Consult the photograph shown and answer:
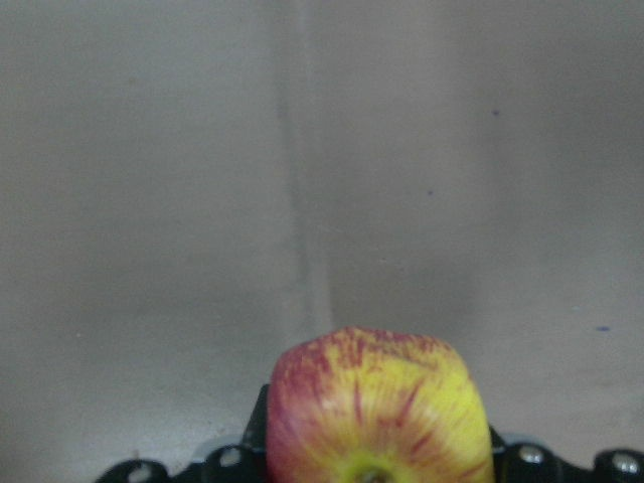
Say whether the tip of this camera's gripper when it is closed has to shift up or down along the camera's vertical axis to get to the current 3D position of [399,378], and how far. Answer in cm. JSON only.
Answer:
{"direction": "up", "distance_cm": 2.1}

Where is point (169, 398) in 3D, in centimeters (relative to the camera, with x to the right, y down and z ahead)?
(-7.5, 7.6, 22.6)

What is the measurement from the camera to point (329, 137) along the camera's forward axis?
0.229 meters

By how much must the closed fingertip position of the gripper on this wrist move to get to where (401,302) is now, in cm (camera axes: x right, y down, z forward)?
(2.6, -2.9, 6.9)

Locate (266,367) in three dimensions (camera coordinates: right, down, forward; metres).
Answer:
(-0.028, 0.061, 0.228)

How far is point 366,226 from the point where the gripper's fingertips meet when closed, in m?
0.096

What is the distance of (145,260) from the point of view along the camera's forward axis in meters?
0.227

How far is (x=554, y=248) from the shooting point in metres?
0.231

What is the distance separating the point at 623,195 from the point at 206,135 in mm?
208

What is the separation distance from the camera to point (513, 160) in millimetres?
231

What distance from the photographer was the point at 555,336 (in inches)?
9.08

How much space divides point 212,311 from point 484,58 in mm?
183

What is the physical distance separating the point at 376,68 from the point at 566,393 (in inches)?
7.32

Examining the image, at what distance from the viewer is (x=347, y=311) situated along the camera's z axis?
0.229 metres

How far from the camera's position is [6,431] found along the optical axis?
0.737ft

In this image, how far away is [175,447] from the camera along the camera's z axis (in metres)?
0.226

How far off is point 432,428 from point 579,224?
161mm

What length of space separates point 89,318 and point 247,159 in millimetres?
109

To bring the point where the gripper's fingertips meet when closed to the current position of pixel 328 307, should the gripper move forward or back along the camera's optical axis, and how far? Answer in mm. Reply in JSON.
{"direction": "forward", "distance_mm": 68}

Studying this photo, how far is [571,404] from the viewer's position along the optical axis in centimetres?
23.1

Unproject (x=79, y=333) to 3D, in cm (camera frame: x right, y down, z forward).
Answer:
(-11.8, 4.4, 22.6)

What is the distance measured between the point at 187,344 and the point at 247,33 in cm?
15.5
